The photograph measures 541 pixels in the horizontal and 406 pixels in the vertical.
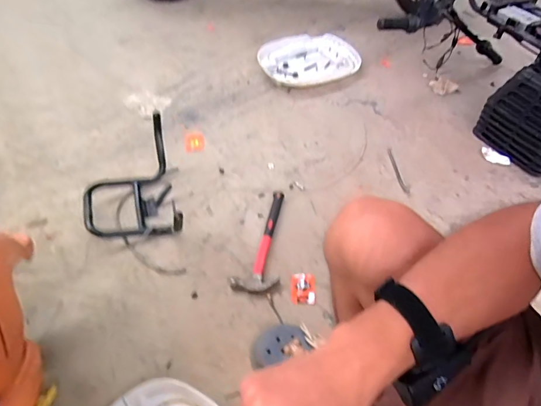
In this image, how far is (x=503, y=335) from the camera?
322mm

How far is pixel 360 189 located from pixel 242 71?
2.058 feet

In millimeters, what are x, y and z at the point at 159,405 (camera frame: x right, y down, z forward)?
(-185, 339, 644)

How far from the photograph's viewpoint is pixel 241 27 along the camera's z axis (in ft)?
4.917

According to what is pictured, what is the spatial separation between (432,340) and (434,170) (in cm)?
82.9

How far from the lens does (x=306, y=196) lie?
94.8 cm

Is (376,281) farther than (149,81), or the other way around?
(149,81)

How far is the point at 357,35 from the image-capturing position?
1.456m

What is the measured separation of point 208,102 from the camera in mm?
1206

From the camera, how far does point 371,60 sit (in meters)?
1.416

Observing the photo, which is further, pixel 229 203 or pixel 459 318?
pixel 229 203

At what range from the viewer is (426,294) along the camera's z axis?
0.294m

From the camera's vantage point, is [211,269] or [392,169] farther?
[392,169]

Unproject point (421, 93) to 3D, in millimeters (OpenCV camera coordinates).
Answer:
(512, -370, 1213)

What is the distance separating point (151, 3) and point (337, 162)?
1.160m

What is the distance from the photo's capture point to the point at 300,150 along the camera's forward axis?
104.9 centimetres

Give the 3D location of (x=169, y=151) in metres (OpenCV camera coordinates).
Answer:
(-0.273, -0.143, 1.048)

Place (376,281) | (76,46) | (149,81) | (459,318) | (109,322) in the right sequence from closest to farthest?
1. (459,318)
2. (376,281)
3. (109,322)
4. (149,81)
5. (76,46)

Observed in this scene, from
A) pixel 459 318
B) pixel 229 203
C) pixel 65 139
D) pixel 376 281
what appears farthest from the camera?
pixel 65 139

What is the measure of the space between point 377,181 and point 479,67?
2.453ft

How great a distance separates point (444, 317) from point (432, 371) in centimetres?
5.7

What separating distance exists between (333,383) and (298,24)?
159.3 cm

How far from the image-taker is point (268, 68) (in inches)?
49.60
